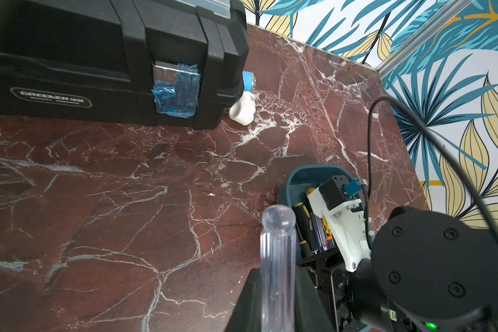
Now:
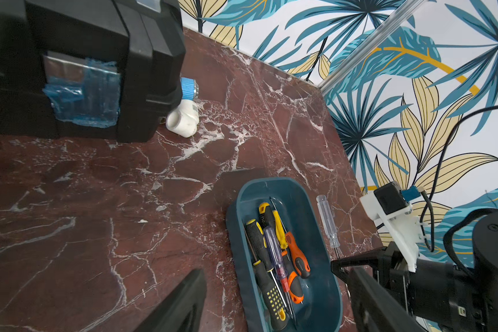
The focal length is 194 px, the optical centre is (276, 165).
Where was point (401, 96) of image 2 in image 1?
[485, 75]
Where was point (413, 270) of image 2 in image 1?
moved
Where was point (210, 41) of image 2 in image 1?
[266, 33]
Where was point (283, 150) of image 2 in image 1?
[333, 138]
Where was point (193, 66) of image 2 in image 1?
[251, 59]
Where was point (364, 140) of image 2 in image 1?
[429, 129]
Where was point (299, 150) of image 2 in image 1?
[350, 138]
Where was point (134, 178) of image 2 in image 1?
[205, 159]
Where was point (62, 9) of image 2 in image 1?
[166, 28]
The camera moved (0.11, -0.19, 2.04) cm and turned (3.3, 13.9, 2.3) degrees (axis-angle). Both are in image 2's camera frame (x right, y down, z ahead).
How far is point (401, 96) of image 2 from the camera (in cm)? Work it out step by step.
In image 1: (485, 75)
Lens distortion: small, but non-square pixels can throw off triangulation
Depth ≈ 64.6 cm
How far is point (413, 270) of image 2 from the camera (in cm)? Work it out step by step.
In image 1: it moved, so can't triangulate
Depth ≈ 21.7 cm
